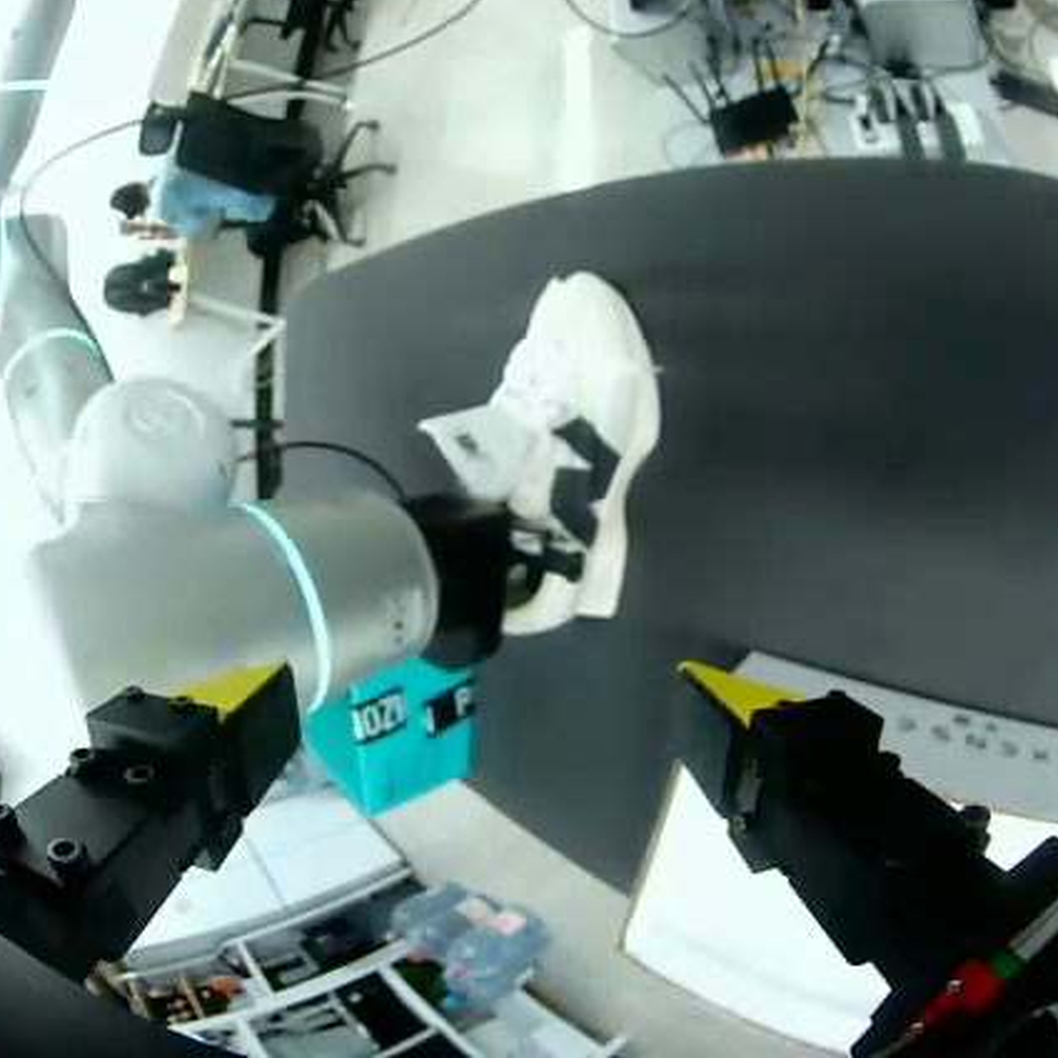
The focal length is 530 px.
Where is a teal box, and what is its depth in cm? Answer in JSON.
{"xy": [390, 739], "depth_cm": 51.9}
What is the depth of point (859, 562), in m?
0.28
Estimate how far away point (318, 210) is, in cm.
221.9
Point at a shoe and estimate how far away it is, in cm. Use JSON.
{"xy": [562, 440], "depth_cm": 38.1}
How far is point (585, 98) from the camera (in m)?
1.23
